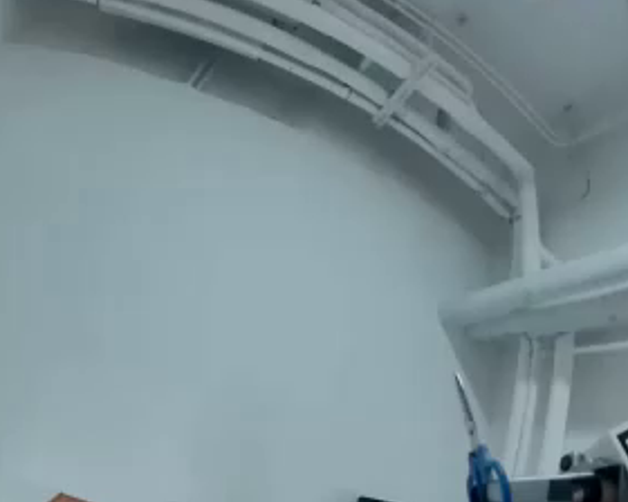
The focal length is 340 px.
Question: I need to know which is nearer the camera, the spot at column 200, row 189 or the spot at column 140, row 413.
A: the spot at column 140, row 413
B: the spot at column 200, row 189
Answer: A

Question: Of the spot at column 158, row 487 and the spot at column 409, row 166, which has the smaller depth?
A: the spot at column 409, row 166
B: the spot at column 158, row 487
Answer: B

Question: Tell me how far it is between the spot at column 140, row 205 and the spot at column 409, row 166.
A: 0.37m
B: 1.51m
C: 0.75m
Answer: B

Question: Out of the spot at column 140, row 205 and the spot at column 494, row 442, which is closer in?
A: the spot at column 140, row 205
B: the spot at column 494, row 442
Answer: A

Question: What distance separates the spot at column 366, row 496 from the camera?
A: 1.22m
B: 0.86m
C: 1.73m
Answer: A

